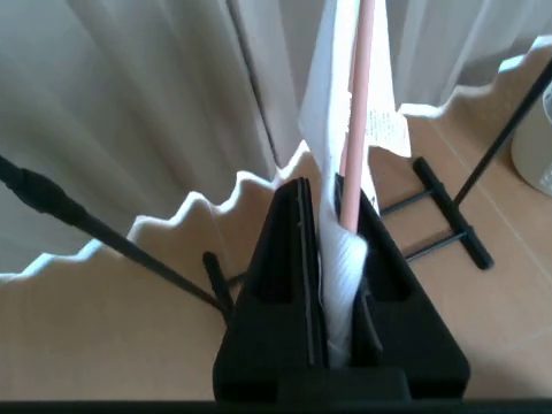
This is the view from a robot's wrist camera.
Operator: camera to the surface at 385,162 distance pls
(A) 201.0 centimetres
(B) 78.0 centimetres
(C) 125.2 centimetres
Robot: C
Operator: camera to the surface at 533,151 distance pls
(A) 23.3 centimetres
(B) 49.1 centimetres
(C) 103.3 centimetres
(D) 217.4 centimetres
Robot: C
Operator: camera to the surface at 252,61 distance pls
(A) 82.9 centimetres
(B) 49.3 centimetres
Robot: A
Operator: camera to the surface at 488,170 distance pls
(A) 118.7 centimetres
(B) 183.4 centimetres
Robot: A
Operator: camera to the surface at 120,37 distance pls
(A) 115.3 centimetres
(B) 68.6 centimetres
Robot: B
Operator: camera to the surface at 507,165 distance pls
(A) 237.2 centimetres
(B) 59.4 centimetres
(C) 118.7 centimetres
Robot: C
